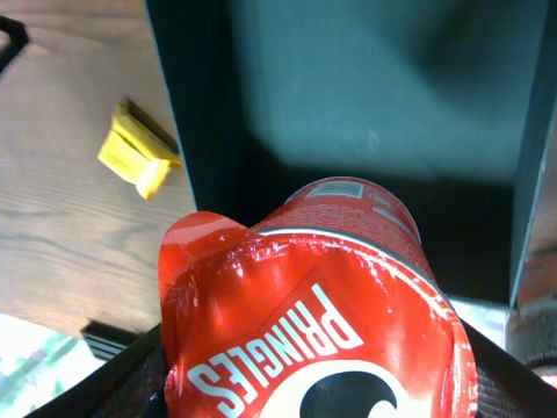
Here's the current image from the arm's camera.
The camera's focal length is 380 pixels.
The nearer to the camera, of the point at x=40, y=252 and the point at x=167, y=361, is the point at x=167, y=361.
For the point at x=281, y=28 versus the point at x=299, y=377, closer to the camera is the point at x=299, y=377.
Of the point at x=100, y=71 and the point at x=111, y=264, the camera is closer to the point at x=100, y=71.
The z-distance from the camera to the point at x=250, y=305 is 0.076 meters.
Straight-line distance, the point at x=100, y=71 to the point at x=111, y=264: 0.254 meters.
